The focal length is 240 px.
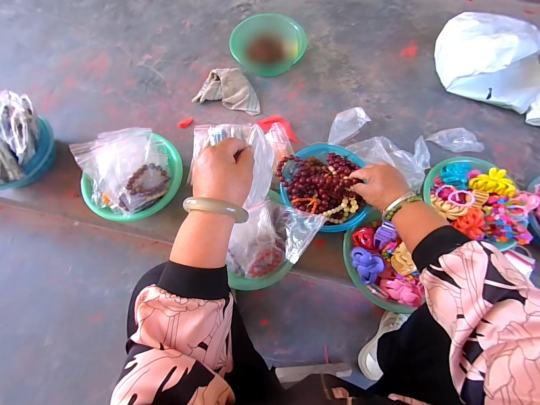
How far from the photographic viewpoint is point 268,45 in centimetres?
77.0

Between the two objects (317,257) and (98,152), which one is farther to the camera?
(317,257)

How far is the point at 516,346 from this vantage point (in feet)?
0.729

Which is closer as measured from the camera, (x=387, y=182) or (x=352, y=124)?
(x=387, y=182)

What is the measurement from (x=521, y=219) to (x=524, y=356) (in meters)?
0.475

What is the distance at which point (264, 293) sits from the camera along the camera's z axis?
2.462 ft

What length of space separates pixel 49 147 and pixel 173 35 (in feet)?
1.850

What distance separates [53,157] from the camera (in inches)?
25.92

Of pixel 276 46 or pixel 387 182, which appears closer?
pixel 387 182

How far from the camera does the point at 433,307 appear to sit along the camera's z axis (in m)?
0.321

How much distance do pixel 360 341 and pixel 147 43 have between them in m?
1.210

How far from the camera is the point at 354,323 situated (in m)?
0.719

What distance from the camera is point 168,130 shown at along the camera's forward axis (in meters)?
0.720

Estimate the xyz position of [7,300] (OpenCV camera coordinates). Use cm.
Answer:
(-80.9, 30.3, 73.7)

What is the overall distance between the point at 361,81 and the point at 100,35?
0.943 m

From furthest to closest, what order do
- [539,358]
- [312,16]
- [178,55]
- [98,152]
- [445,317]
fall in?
[312,16] > [178,55] > [98,152] > [445,317] > [539,358]

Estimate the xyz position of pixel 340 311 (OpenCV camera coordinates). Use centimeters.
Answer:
(21.6, 33.1, 72.8)

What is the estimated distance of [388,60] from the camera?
81.0cm

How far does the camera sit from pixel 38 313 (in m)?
0.736

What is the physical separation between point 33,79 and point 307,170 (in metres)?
0.949

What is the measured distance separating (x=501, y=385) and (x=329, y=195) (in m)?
0.404

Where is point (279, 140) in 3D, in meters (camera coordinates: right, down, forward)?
(0.027, -0.177, 0.685)

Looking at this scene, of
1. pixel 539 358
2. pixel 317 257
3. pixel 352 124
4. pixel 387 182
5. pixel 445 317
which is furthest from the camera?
pixel 352 124
